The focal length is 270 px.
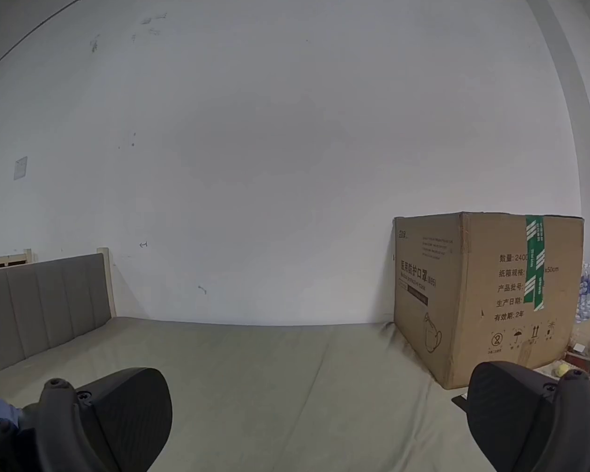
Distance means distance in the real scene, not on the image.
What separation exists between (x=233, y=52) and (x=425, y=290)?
1.458 m

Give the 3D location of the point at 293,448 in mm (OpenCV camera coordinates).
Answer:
(-12, 434, 431)

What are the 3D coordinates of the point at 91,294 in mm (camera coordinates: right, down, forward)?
(-1039, 282, 1081)

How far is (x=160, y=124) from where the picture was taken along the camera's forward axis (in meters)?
1.234

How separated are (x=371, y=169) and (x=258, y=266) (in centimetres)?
69.2

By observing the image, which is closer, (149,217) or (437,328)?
(437,328)

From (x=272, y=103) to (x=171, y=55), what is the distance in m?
0.734

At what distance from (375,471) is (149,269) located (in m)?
1.308

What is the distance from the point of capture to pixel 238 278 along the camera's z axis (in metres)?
1.227

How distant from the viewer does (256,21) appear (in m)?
1.189

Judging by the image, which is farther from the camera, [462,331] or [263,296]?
[263,296]

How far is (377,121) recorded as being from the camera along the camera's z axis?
1166mm

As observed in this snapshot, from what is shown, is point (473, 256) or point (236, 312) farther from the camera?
point (236, 312)

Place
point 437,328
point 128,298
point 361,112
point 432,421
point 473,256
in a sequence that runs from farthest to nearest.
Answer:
point 128,298, point 361,112, point 437,328, point 473,256, point 432,421

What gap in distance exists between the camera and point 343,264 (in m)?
1.195

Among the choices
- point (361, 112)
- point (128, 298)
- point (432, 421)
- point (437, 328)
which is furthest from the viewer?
point (128, 298)

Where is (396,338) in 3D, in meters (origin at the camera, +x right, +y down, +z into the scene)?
(0.404, 0.412, 0.963)

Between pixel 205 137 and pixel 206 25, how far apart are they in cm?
76.0

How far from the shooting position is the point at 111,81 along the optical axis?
1.251m

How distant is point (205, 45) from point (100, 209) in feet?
3.591

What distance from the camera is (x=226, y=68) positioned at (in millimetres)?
1206

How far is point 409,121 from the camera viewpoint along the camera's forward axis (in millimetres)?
1155

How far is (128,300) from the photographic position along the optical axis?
4.166 ft
